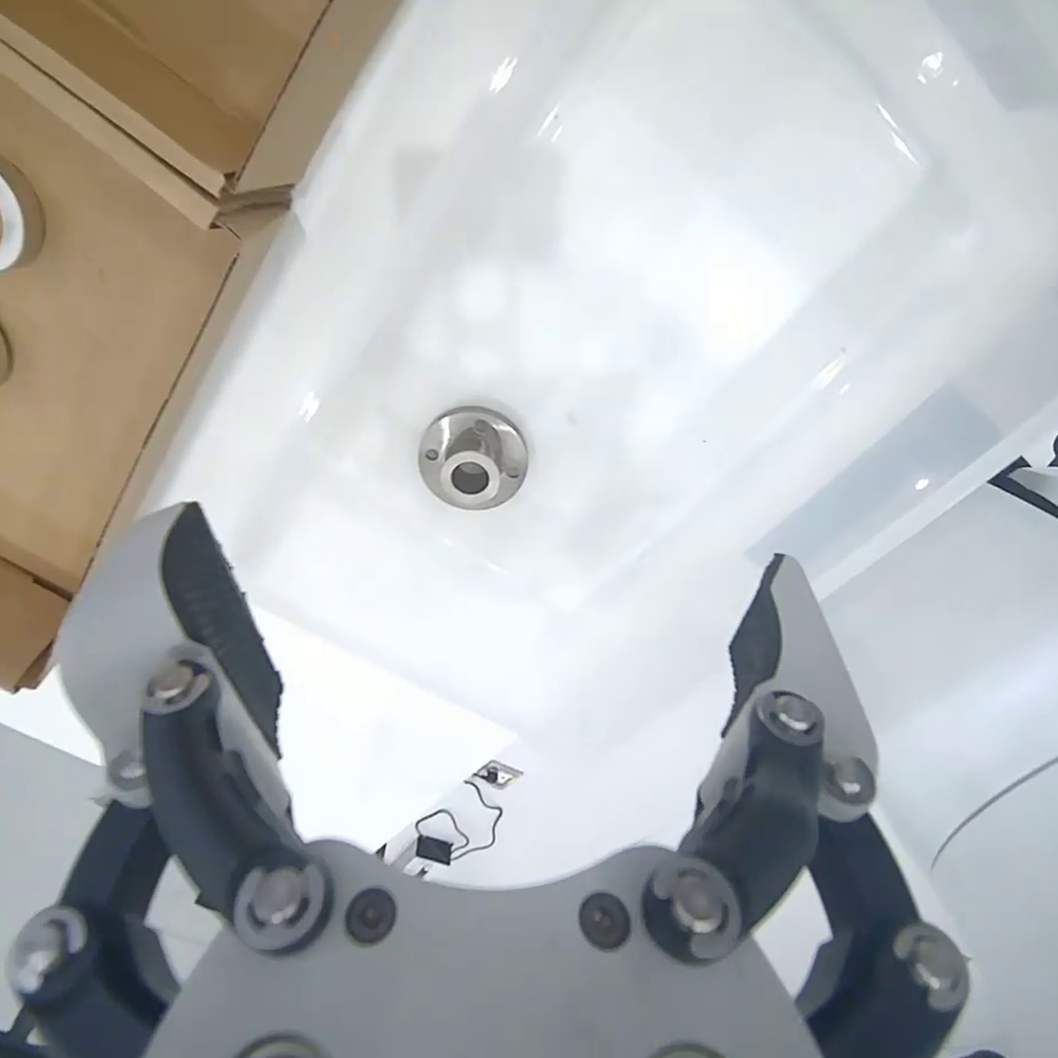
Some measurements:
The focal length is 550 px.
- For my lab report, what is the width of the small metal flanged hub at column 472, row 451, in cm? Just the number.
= 5.5
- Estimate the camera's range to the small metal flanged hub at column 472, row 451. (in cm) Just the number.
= 26.0
